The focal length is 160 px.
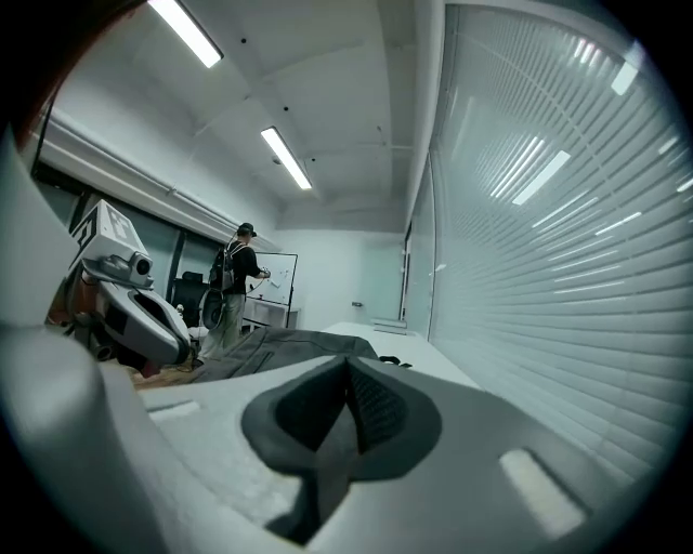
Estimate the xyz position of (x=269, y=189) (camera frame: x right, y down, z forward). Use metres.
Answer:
(-1.902, -2.090, 3.427)

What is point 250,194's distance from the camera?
2.959 m

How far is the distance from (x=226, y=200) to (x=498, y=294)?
367.0cm

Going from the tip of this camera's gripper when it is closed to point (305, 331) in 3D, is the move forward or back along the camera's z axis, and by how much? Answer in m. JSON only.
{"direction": "forward", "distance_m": 0.298}

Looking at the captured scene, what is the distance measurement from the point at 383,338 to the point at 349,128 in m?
2.767

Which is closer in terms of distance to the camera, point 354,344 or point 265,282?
point 354,344

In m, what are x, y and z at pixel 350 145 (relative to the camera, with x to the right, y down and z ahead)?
(0.028, -2.150, 2.251)

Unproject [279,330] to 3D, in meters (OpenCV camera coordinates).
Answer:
(-0.178, 0.139, 0.395)

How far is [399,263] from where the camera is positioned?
9.980ft

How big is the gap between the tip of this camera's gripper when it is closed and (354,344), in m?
0.306

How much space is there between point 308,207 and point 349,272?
199.2 cm

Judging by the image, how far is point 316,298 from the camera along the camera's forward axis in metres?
3.334

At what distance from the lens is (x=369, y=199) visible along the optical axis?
3430mm

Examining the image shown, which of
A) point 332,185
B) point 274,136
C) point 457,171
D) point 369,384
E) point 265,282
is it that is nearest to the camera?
point 369,384

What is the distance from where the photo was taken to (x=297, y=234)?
3.731m

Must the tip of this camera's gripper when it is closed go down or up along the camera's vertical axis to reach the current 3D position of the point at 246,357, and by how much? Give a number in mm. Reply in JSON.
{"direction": "down", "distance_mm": 114}

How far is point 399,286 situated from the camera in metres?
2.969

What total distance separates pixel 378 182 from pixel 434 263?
2.804m

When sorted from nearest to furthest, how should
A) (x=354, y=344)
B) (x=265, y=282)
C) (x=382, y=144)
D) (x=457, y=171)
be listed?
(x=354, y=344) < (x=457, y=171) < (x=382, y=144) < (x=265, y=282)

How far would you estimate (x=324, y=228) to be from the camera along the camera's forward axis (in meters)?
3.575

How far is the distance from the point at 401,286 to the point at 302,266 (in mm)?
2113

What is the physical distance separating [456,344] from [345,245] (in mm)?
3013

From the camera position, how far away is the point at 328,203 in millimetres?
3667

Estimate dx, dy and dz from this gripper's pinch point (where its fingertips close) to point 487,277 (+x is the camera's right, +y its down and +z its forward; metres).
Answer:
(0.432, -0.051, 0.306)

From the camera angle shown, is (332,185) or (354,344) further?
(332,185)

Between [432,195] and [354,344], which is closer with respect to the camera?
[354,344]

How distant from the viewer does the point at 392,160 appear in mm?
2436
